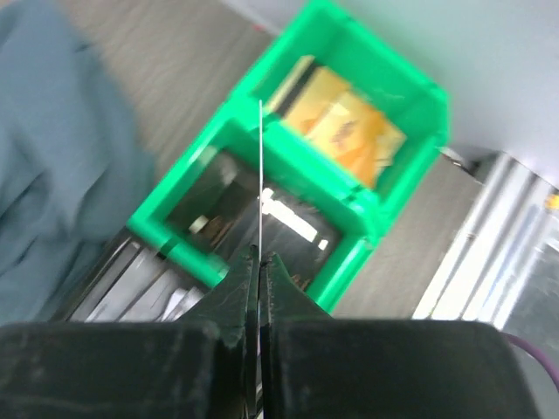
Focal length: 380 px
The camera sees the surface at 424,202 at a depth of 397 millimeters.
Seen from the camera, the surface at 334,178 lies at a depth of 299 millimeters.
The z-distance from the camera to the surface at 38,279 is 295 millimeters.
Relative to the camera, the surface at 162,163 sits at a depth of 356 millimeters.
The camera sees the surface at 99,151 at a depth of 282 millimeters.
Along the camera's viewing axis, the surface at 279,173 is 329 millimeters out.
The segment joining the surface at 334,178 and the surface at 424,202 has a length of 146 millimeters.
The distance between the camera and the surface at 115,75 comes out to 359 millimeters.
